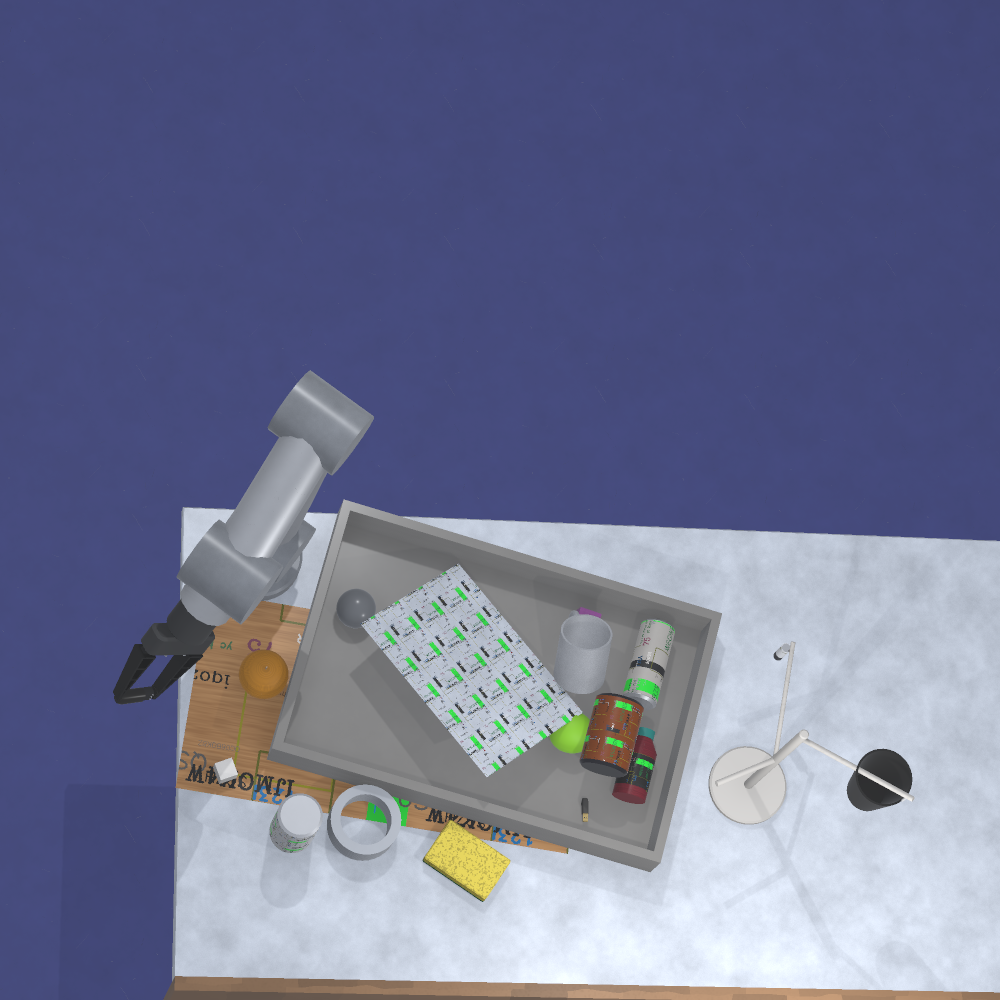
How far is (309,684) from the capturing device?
5.207m

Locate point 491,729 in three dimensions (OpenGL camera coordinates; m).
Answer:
(-0.013, -0.339, -5.128)

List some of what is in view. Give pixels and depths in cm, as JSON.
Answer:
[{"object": "sponge", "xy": [466, 860], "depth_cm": 514.5}]

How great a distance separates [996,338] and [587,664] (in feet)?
5.184

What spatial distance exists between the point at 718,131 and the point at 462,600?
1544 mm

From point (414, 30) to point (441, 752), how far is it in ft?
5.654

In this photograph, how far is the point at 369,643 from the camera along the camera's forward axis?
5.241 meters

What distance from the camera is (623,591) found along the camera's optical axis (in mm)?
5256

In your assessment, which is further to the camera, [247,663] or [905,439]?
[905,439]

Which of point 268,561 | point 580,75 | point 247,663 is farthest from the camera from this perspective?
point 580,75

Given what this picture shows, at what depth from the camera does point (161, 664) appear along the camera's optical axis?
19.604 ft

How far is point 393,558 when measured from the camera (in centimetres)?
528.6

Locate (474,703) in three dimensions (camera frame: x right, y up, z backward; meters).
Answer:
(-0.038, -0.301, -5.141)

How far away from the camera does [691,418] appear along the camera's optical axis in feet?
20.573

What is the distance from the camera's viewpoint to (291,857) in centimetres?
513.0

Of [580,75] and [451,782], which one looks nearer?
[451,782]

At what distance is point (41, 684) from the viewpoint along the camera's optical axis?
233.47 inches

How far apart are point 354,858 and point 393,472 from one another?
116.5 cm
